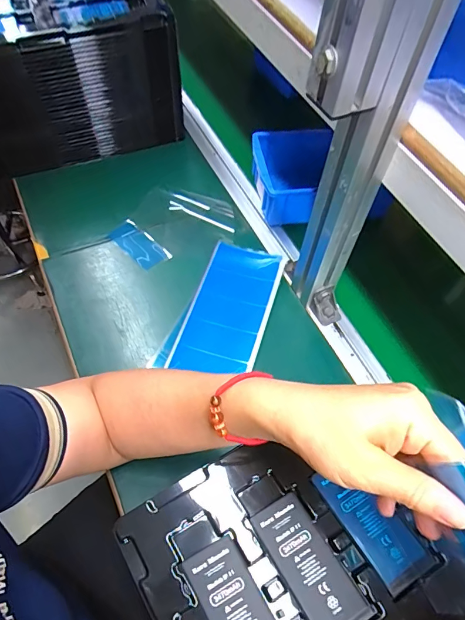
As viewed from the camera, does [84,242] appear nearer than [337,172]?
No

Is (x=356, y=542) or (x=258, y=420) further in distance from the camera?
(x=356, y=542)

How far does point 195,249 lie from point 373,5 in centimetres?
34.9

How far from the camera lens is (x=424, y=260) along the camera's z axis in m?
0.931

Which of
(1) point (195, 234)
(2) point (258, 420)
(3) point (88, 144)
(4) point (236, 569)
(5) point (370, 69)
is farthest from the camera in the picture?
(3) point (88, 144)

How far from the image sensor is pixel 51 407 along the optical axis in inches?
12.41

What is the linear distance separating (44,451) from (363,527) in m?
0.256

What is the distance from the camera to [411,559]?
0.938 feet

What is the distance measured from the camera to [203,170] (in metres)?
0.748

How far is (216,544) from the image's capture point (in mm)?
285

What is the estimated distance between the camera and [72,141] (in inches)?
25.64

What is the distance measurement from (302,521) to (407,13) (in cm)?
35.8

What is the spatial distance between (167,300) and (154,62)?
13.87 inches

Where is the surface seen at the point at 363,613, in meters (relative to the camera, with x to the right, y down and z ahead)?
(0.094, 0.218, 0.264)

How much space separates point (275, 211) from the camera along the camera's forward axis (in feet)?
1.964

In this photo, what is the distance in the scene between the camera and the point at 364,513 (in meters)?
0.303

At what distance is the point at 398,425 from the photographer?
214mm

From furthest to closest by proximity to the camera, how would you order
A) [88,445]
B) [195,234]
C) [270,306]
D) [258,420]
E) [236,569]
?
[195,234], [270,306], [88,445], [236,569], [258,420]

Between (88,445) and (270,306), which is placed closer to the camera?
(88,445)

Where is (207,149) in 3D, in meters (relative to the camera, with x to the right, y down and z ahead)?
(-0.046, -0.269, 0.731)

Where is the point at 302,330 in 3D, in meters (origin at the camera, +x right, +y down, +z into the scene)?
(0.095, 0.033, 0.561)

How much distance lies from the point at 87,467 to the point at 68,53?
0.536 m

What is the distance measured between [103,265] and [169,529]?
378 mm
